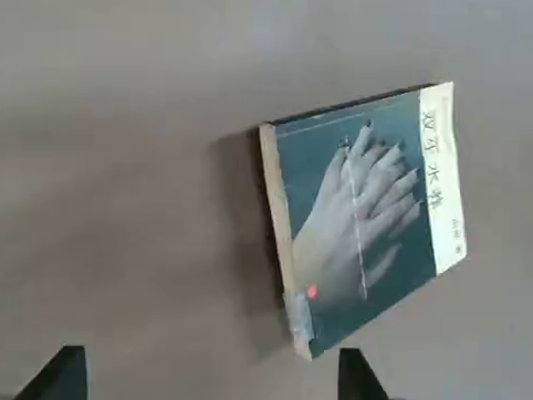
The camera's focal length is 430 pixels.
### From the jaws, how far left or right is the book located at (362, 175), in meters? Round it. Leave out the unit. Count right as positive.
+0.10

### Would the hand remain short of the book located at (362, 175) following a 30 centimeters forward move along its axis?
No

